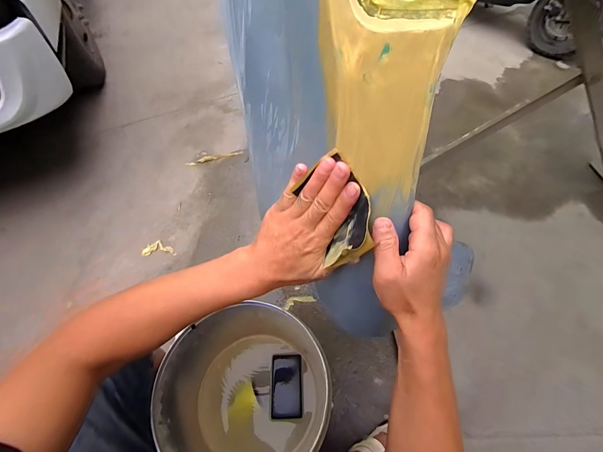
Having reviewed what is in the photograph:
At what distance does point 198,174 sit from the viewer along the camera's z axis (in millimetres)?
1234

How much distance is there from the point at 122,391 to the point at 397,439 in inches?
15.34

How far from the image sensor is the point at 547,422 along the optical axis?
2.337ft

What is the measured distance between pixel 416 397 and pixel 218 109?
1588mm

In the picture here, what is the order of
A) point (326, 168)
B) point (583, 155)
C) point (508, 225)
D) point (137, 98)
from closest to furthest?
point (326, 168) < point (508, 225) < point (583, 155) < point (137, 98)

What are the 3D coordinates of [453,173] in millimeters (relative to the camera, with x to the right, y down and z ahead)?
(635, -220, 1240)

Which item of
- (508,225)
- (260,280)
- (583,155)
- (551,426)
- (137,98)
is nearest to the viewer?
(260,280)

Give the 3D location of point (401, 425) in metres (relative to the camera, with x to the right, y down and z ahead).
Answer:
(0.101, 0.203, 0.301)

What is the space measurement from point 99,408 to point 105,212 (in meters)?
0.92

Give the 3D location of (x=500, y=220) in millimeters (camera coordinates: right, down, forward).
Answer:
(716, -20, 1064)

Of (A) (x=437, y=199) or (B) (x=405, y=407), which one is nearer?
(B) (x=405, y=407)

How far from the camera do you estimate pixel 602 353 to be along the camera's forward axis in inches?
32.33

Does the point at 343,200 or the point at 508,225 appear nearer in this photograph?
the point at 343,200

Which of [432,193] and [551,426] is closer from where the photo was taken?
[551,426]

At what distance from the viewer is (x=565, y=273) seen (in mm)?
918

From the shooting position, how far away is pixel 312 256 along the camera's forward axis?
0.32 metres

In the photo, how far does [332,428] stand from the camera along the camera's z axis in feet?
2.56

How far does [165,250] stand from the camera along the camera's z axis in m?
1.04

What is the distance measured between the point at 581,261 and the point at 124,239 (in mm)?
1536

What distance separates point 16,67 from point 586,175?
1.94 meters

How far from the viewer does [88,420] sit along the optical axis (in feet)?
1.33

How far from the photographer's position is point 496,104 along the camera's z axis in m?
1.49

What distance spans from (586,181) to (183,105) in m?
1.83
